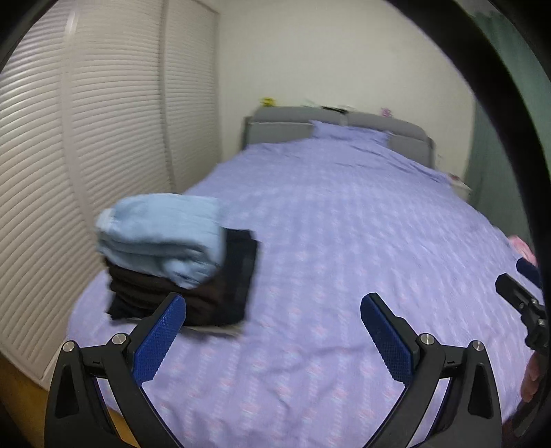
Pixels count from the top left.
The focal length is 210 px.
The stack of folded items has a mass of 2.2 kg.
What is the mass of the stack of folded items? The stack of folded items has a mass of 2.2 kg.
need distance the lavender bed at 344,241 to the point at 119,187 ~133.5 centimetres
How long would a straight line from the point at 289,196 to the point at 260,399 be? ~70.9 centimetres
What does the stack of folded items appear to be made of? The folded items appear to be made of fabric.
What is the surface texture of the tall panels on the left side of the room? The panels have horizontal slats or ridges.
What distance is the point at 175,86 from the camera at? ~132.1 centimetres
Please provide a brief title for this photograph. Folded Laundry in a Bedroom
